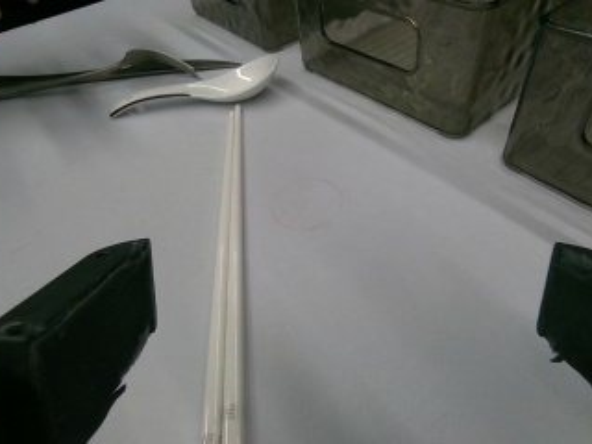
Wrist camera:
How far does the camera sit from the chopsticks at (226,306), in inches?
roughly 7 in
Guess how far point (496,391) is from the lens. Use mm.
roughly 142 mm
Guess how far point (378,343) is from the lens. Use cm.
roughly 16 cm
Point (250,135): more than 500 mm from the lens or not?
no
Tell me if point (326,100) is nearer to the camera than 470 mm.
yes
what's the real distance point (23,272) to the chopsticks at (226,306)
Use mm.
roughly 120 mm
